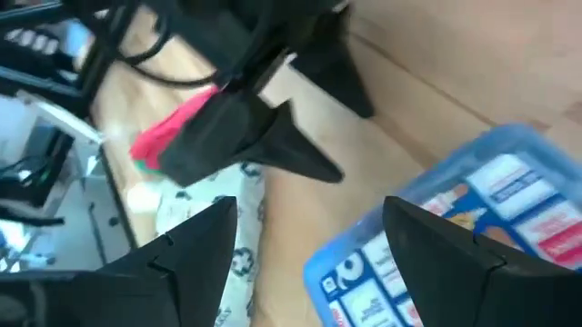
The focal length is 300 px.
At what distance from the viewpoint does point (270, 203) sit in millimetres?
279

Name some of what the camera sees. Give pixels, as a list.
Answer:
- pouch (238, 243)

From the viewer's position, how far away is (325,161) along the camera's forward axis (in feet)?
0.608

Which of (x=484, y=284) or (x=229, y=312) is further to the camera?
(x=229, y=312)

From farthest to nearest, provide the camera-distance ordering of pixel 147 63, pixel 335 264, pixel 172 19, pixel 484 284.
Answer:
pixel 147 63 > pixel 335 264 > pixel 172 19 > pixel 484 284

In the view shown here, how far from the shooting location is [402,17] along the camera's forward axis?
0.228 m

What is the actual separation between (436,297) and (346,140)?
0.173 meters

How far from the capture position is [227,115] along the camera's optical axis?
128 mm

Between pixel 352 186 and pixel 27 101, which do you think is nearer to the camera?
pixel 352 186

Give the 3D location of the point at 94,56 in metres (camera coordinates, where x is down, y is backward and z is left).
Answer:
(-0.208, -0.571, 0.382)

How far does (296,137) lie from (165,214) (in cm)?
18.8

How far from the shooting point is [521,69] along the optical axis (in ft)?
0.583

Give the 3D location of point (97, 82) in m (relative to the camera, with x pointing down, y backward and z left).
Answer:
(-0.159, -0.572, 0.375)

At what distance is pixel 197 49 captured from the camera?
161 millimetres

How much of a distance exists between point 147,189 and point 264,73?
31.1 cm

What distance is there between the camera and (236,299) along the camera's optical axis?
0.757 feet

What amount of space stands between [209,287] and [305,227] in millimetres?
178

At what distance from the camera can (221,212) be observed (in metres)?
0.089
